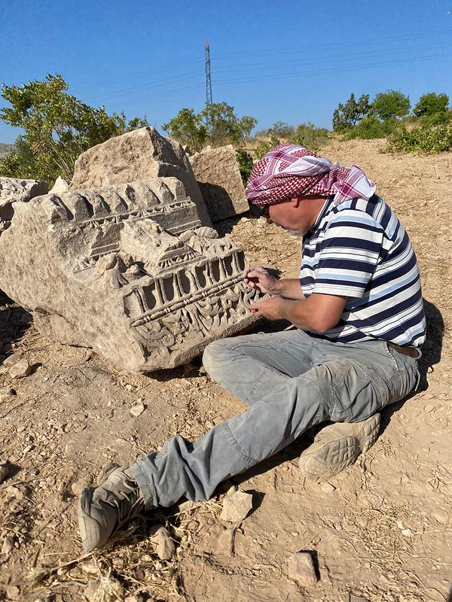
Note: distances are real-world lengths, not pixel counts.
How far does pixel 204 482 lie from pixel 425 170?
725 cm

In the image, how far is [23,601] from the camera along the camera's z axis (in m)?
1.84

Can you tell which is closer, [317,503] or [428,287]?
[317,503]

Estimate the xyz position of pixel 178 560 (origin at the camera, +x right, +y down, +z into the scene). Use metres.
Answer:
(-0.21, 1.16, 2.03)

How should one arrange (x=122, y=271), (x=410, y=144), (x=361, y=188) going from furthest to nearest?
(x=410, y=144), (x=122, y=271), (x=361, y=188)

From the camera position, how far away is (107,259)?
327cm

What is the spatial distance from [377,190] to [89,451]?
611 cm

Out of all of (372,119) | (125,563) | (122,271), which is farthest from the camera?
(372,119)

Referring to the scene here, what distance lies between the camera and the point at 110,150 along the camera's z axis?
5309 mm

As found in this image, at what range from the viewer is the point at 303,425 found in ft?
7.43

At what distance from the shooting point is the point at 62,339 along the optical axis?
153 inches

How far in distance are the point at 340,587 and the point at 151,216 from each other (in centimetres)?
300

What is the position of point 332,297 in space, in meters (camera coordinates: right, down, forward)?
(0.54, -0.02, 2.30)

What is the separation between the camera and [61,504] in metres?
2.30

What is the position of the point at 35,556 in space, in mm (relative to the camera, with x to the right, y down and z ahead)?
(-856, 1146, 2029)

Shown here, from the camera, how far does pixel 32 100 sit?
27.8 ft

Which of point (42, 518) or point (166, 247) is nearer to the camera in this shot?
point (42, 518)

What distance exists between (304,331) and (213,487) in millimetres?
1270

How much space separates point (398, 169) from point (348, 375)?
22.0 ft

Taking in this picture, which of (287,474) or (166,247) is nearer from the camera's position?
(287,474)

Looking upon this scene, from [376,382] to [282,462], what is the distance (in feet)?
2.29

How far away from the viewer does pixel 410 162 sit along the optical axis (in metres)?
8.30

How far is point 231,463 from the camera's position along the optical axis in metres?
2.17
